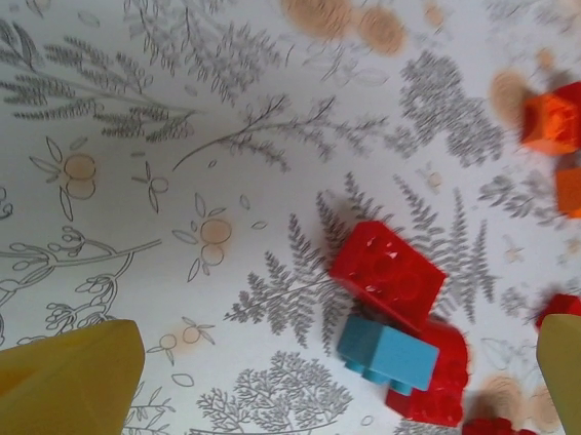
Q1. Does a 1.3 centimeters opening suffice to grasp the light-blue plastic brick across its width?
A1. no

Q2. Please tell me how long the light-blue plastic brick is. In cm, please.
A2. 4.4 centimeters

